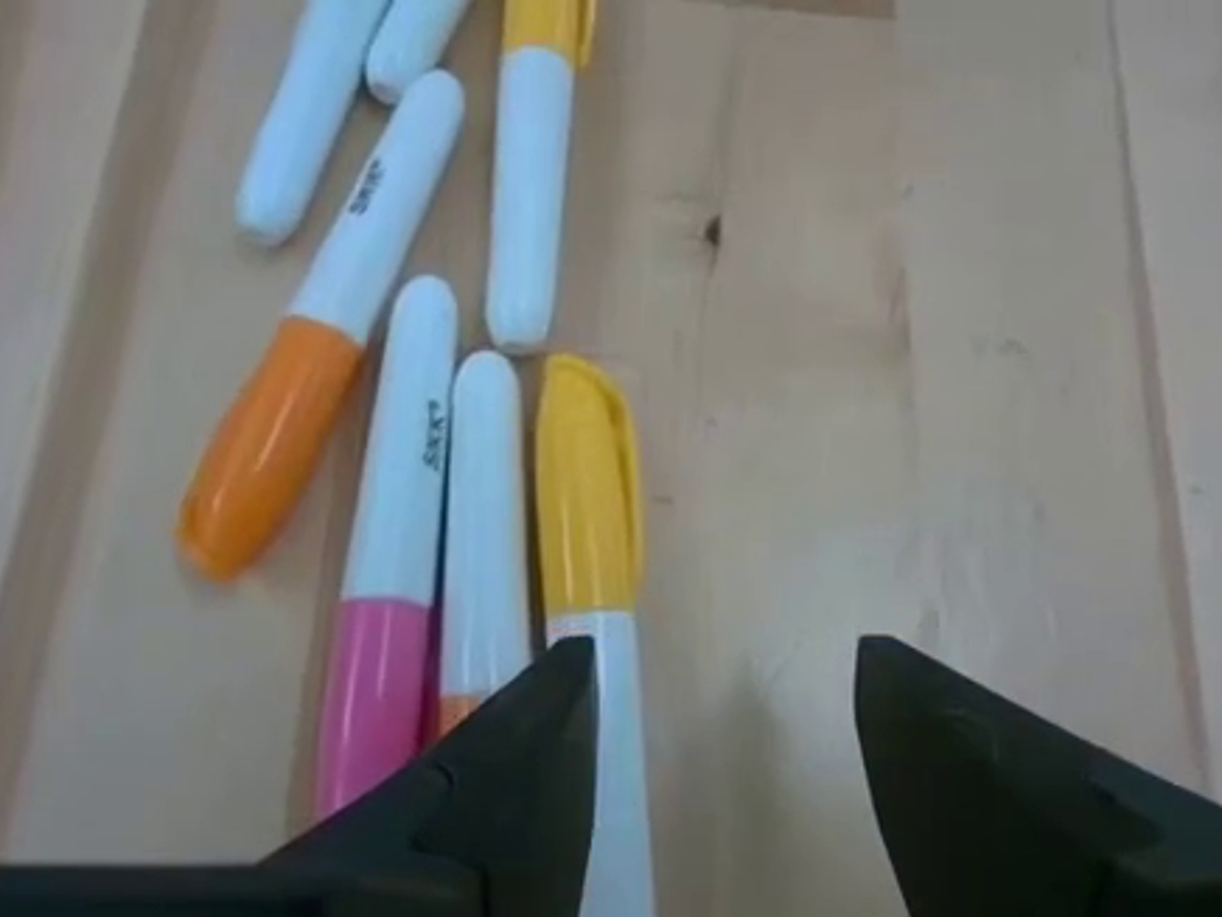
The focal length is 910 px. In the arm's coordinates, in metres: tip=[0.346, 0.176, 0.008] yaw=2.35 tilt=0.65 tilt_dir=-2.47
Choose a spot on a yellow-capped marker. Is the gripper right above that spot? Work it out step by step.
Yellow-capped marker: pixel (589, 464)
Where the gripper would land: (699, 683)
Offset right in the picture ≈ -0.016 m
Offset up in the picture ≈ 0.029 m
Picture right, in the arm's axes = (cos(yaw), sin(yaw)) = (cos(2.35), sin(2.35)) = (-0.703, 0.711)
Picture up, in the arm's axes = (-sin(yaw), cos(yaw)) = (-0.711, -0.703)
Move = offset right · picture right + offset up · picture up = -0.016 · (-0.703, 0.711) + 0.029 · (-0.711, -0.703) = (-0.009, -0.032) m
Target = tip + move = (0.346, 0.176) + (-0.009, -0.032) = (0.337, 0.144) m
Length of the move = √((-0.009)² + (-0.032)²) = 0.033 m
Lined up (within 0.02 m)? 0.033 ≥ 0.02, so no
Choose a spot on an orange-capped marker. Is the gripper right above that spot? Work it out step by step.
Orange-capped marker: pixel (264, 450)
Where the gripper would land: (699, 683)
Offset right in the picture ≈ -0.061 m
Offset up in the picture ≈ 0.029 m
Picture right, in the arm's axes = (cos(yaw), sin(yaw)) = (cos(2.35), sin(2.35)) = (-0.703, 0.711)
Picture up, in the arm's axes = (-sin(yaw), cos(yaw)) = (-0.711, -0.703)
Move = offset right · picture right + offset up · picture up = -0.061 · (-0.703, 0.711) + 0.029 · (-0.711, -0.703) = (0.022, -0.064) m
Target = tip + move = (0.346, 0.176) + (0.022, -0.064) = (0.368, 0.112) m
Length of the move = √(0.022² + (-0.064)²) = 0.068 m
Lined up (within 0.02 m)? 0.068 ≥ 0.02, so no
